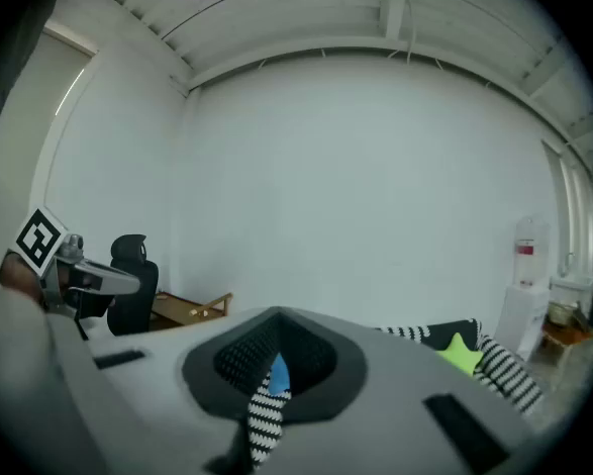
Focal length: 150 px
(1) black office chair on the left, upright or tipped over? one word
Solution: Upright
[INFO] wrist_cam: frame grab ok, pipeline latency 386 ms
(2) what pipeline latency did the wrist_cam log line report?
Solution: 386 ms
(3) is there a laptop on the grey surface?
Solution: No, no laptop there
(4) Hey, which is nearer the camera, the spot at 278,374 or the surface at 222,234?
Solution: the spot at 278,374
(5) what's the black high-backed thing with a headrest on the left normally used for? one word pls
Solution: Sitting
